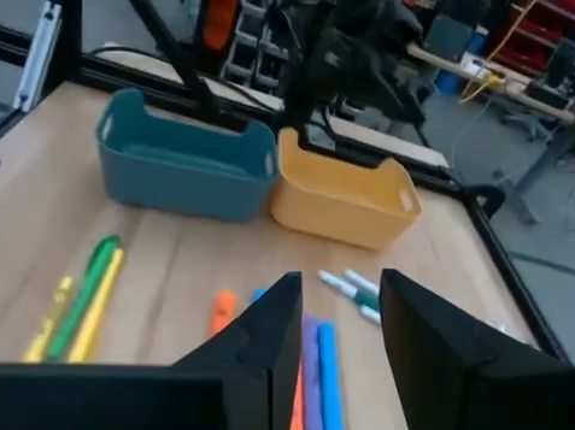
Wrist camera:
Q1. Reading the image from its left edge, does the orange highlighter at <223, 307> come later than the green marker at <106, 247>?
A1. yes

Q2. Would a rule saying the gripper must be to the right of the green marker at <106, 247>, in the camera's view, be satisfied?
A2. yes

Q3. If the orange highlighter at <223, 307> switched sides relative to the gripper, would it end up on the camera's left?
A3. no

